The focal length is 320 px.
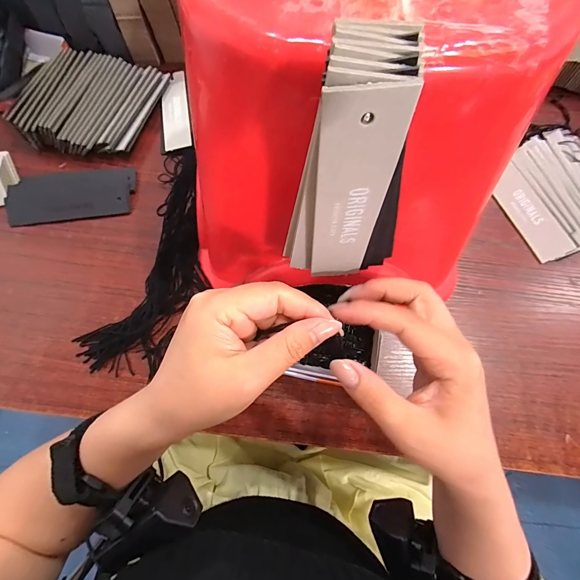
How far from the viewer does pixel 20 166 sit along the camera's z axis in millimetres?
366

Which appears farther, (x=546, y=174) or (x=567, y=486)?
(x=567, y=486)

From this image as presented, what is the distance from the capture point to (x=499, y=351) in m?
0.311

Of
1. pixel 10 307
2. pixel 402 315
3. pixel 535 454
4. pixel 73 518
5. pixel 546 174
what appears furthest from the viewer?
pixel 546 174

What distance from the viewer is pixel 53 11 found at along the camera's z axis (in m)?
0.388

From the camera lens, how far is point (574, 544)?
866mm

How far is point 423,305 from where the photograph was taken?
0.185m

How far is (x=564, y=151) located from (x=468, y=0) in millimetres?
320

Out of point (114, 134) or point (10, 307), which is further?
point (114, 134)

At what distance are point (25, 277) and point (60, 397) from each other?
0.131 metres

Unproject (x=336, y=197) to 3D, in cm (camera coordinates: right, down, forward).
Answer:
(2.1, -4.2, 14.3)

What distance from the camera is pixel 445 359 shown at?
0.527ft

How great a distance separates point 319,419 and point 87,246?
0.978 feet

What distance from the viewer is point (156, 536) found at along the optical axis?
207 millimetres

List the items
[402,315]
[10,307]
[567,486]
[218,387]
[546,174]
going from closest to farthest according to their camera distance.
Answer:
[218,387] → [402,315] → [10,307] → [546,174] → [567,486]

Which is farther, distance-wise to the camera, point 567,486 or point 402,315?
point 567,486

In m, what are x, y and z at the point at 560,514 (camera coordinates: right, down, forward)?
(0.744, 0.617, 0.875)

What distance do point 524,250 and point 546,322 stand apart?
7.9cm

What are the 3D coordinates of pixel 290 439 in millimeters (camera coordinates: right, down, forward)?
(1, 131, 280)

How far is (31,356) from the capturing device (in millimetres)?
302

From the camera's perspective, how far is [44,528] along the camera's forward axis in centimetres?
21.2

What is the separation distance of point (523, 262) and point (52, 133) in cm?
53.1

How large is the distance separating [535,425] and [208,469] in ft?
1.240
